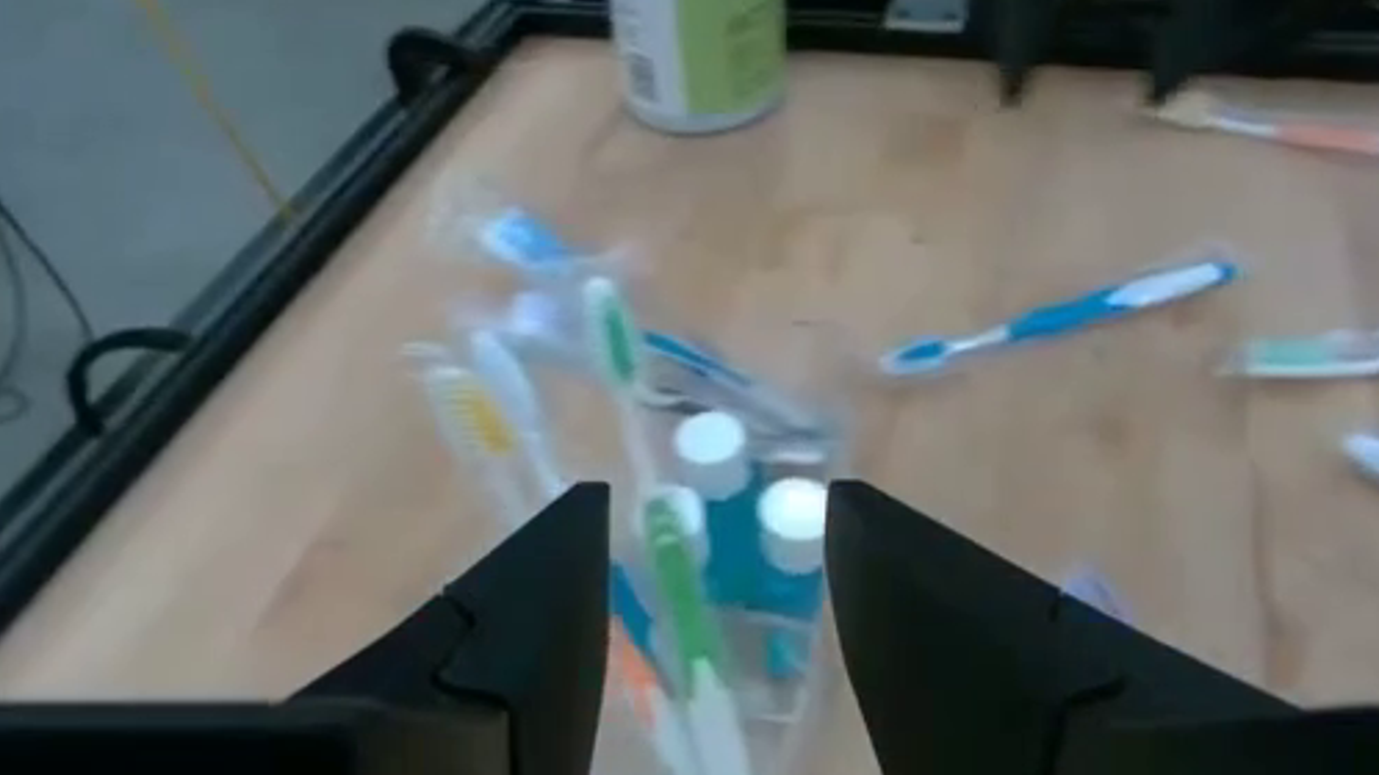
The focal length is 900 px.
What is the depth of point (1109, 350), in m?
0.41
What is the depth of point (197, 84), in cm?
262.6
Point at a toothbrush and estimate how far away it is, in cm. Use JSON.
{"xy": [929, 355], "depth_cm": 41.9}
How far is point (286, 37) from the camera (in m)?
2.76
